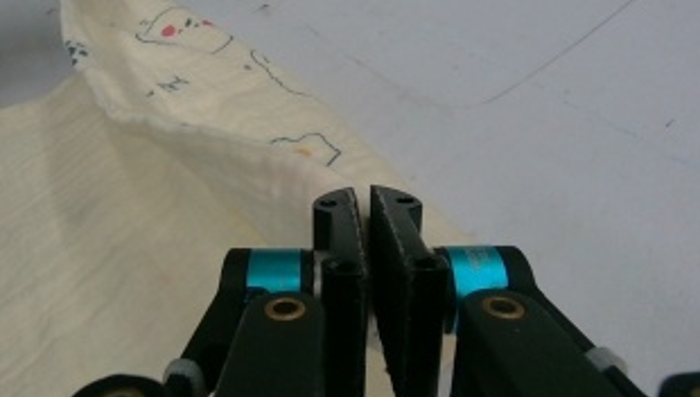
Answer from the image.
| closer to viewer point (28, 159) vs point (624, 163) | point (624, 163) |
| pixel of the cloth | (59, 246) |
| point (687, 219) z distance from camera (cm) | 16.4 |
